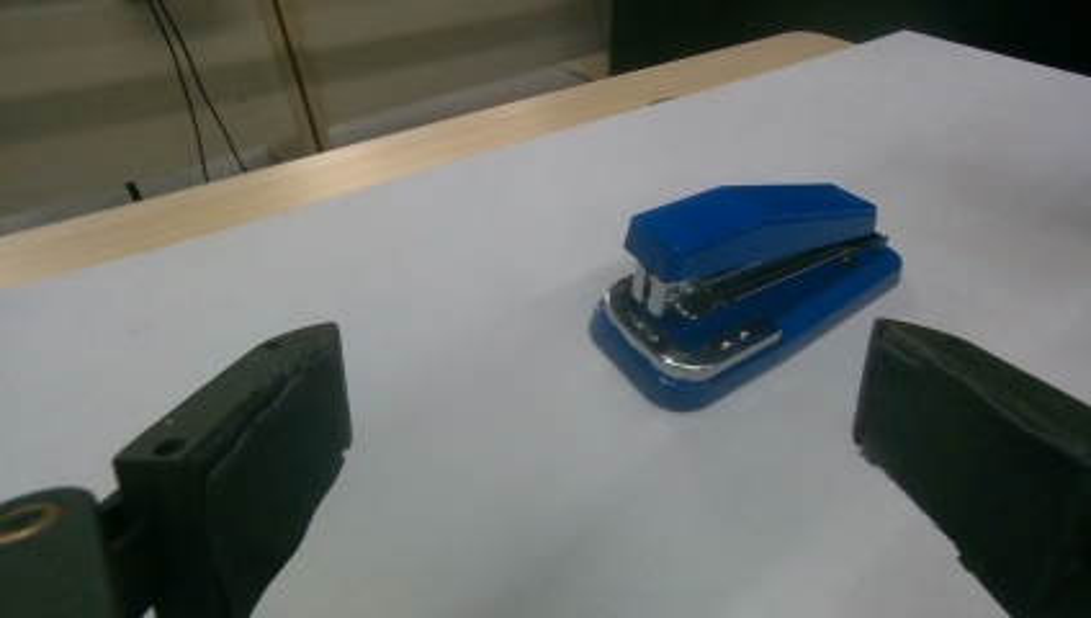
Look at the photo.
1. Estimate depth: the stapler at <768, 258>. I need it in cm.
I'd estimate 19.3 cm.
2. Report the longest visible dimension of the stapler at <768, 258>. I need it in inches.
It's 4.5 in long.
